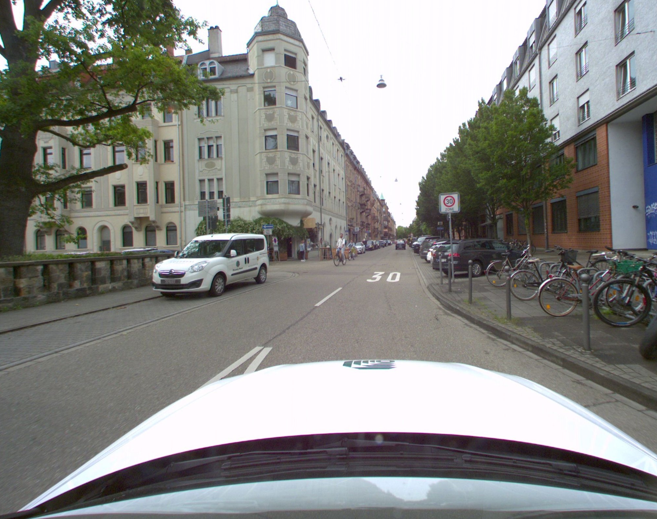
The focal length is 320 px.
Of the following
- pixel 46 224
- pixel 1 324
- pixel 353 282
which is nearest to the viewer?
pixel 1 324

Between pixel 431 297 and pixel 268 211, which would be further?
pixel 268 211

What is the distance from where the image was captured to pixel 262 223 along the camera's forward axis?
1043 inches

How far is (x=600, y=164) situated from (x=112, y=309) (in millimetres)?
22450

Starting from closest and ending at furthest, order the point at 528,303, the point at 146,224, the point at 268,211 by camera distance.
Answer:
the point at 528,303 → the point at 268,211 → the point at 146,224

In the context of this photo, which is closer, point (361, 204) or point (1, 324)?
point (1, 324)

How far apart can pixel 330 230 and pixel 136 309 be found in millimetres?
30980

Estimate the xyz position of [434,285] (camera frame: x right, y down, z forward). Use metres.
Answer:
(3.43, 0.83, 9.86)

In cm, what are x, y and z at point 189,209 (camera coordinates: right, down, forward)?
(-1198, -438, 2927)

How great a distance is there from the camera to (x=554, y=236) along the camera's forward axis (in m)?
21.5

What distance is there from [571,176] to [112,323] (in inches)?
807

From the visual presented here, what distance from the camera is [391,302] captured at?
25.6ft

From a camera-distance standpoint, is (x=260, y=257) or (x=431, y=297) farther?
(x=260, y=257)

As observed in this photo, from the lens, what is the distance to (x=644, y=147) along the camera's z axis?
14.1m

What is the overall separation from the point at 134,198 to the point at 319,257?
667 inches

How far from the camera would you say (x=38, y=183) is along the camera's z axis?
1349 cm

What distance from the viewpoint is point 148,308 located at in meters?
8.38

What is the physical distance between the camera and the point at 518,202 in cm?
1750

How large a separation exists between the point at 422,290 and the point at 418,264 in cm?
1049

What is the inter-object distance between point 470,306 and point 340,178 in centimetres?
4122

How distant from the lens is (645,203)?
14.6 meters

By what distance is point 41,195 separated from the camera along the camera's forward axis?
13.1 metres

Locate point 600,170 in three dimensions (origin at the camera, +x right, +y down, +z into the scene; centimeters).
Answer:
(1514, -481, 1566)
